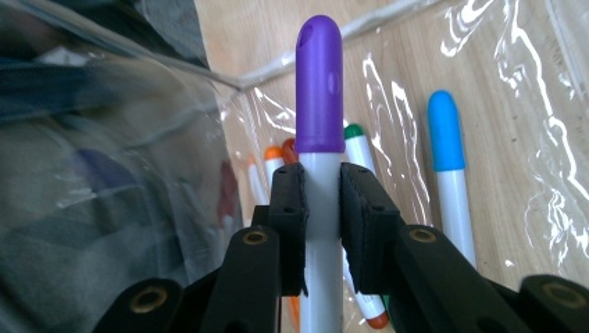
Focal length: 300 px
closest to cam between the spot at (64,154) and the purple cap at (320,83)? the purple cap at (320,83)
